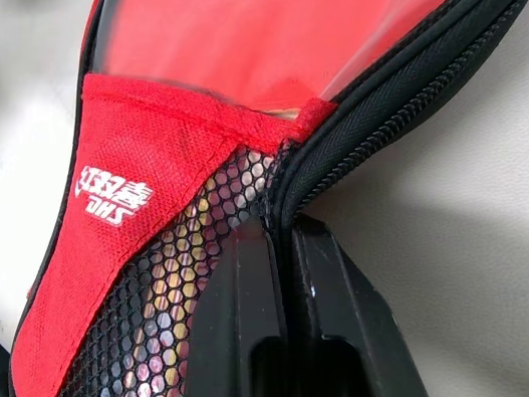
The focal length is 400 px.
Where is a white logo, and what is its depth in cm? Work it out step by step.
Pixel: (115, 197)
Opposite edges: (103, 220), (117, 176)
Span in the image = sqrt((117 - 103)^2 + (220 - 176)^2) = 46 px
True span: about 1.4 cm
Depth = focal length * true span / span in the image = 400 * 1.4 / 46 = 12.2 cm
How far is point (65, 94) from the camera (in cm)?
21.8
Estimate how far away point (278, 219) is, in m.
0.087
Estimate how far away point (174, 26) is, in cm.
14.9
